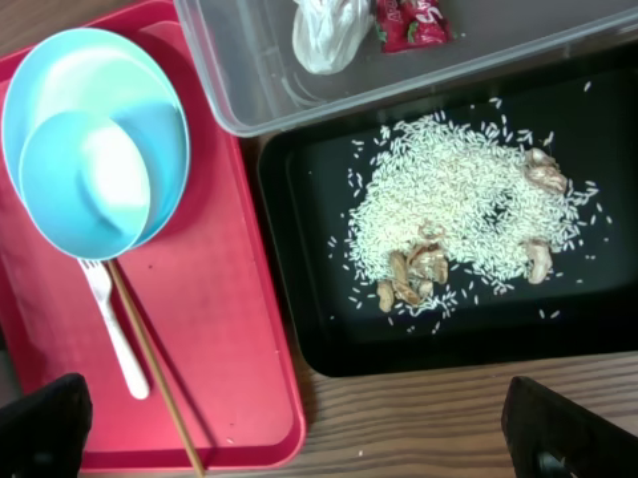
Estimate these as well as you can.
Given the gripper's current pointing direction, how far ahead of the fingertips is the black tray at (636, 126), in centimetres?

Roughly 21.2 cm ahead of the tips.

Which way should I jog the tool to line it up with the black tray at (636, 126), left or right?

The black tray at (636, 126)? right.

